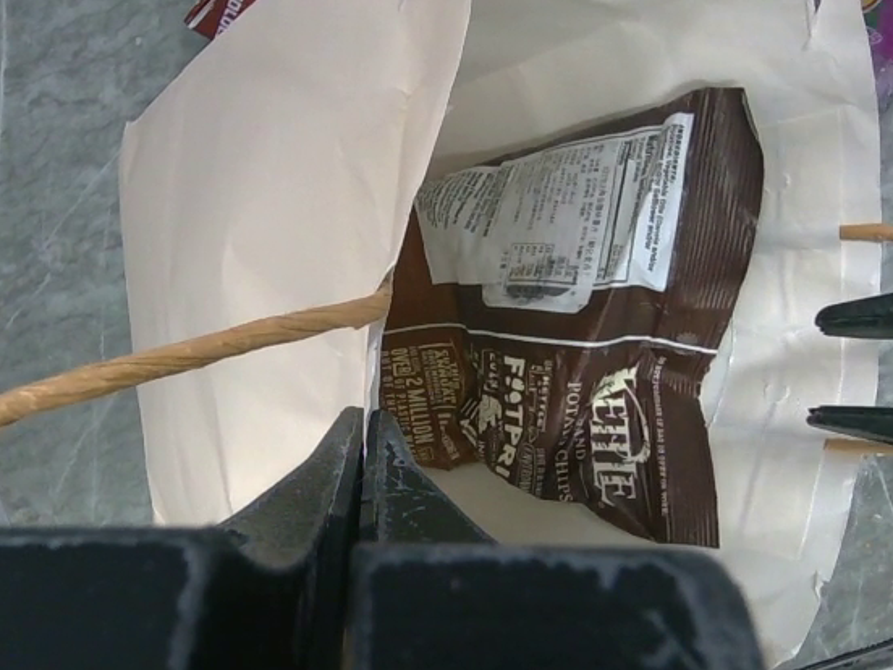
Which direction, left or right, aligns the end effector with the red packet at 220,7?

left

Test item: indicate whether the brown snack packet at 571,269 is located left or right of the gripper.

right

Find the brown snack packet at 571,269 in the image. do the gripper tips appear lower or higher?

lower

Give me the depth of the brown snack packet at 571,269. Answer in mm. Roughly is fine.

240

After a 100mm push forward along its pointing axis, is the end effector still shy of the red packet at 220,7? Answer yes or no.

yes

